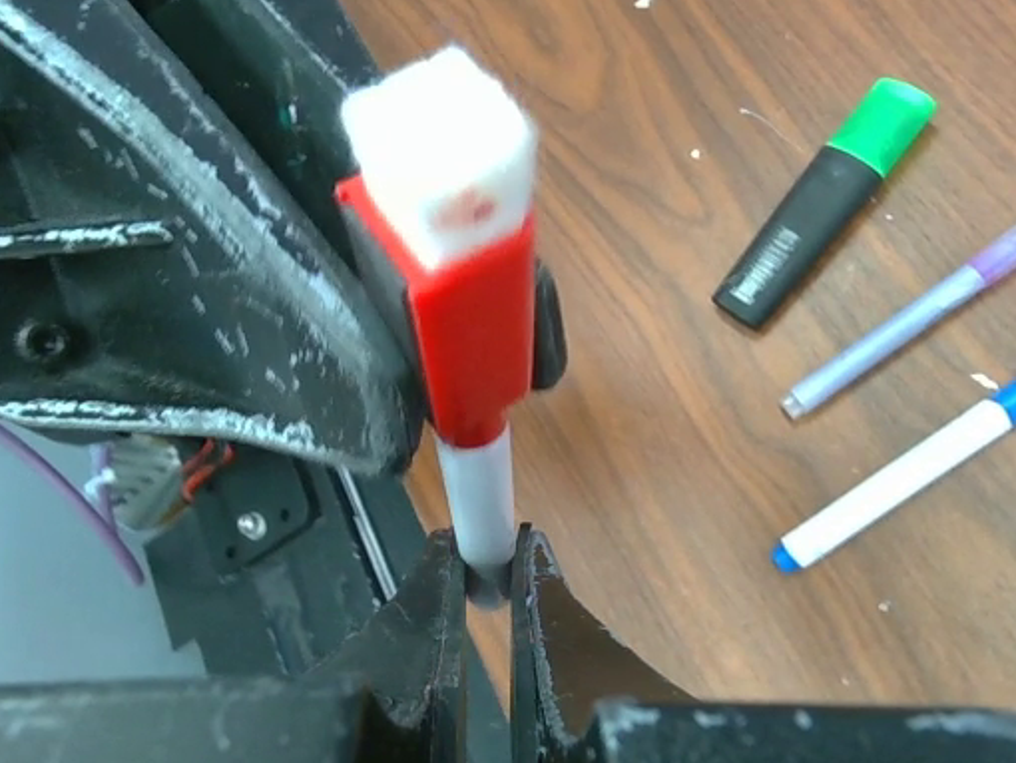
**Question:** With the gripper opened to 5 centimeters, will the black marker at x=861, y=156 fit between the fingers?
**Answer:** yep

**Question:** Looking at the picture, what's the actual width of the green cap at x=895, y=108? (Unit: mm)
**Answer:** 32 millimeters

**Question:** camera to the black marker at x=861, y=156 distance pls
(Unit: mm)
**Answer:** 294 millimeters

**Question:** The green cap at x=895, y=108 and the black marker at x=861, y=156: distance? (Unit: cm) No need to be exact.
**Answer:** 2 centimeters

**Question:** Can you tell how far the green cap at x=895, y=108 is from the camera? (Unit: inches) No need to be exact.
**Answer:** 11 inches

